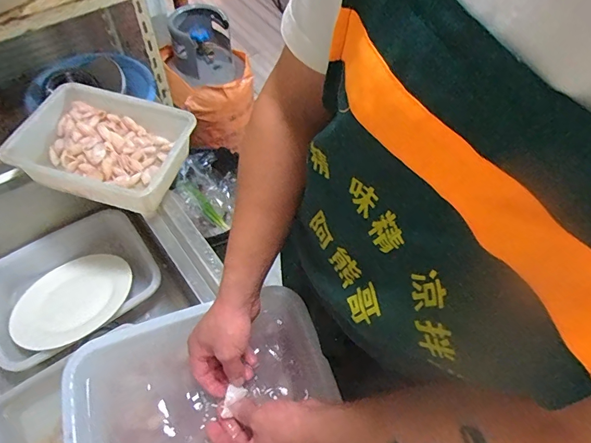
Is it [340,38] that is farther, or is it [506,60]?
[340,38]

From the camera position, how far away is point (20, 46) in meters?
1.01

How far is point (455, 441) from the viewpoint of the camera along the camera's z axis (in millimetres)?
339

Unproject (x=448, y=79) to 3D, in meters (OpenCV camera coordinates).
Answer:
(0.083, -0.077, 0.219)

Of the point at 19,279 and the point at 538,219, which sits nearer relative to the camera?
the point at 538,219

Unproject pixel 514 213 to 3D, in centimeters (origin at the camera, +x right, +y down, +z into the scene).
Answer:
(12.0, -0.5, 22.1)

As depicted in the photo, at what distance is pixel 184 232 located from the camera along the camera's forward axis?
725 millimetres

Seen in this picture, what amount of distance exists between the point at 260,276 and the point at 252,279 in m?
0.01

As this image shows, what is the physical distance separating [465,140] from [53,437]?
0.87m

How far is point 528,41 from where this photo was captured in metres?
0.18

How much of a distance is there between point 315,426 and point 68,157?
0.63 m

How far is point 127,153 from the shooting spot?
774 millimetres

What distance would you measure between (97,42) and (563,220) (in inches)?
54.14

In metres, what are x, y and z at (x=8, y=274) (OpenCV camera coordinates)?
(-0.600, 0.110, 0.838)

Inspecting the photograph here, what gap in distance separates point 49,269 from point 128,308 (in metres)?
0.23

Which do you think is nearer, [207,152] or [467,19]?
[467,19]

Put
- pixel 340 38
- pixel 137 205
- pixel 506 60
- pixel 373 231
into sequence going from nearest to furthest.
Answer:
pixel 506 60 → pixel 340 38 → pixel 373 231 → pixel 137 205

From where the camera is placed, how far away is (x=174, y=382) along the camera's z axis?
56.1 cm

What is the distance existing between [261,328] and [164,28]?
1.08m

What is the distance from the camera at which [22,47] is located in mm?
1014

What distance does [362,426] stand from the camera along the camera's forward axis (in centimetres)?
41.1

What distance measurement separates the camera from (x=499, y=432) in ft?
1.04

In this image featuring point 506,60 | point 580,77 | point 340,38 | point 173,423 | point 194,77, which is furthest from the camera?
point 194,77
